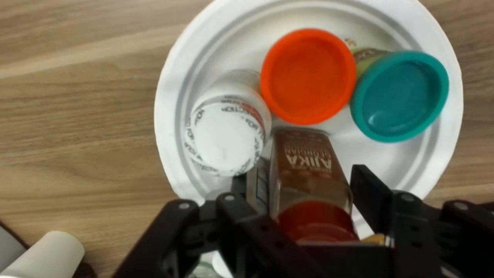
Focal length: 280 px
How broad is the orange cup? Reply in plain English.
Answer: About 1.9 inches across.
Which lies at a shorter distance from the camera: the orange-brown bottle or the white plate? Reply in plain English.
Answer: The orange-brown bottle sits closer.
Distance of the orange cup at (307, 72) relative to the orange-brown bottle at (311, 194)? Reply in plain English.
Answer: Estimated: 2.5 inches.
